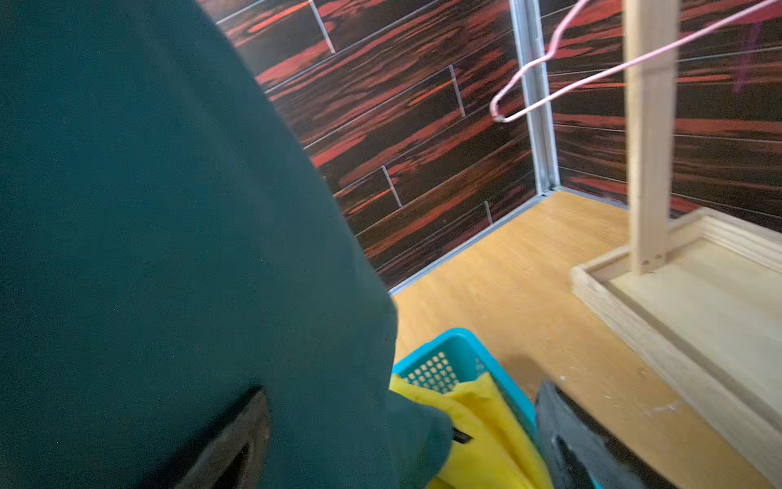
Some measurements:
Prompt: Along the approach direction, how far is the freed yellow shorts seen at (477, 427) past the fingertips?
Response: approx. 11.2 cm

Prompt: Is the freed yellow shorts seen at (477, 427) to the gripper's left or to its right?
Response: right

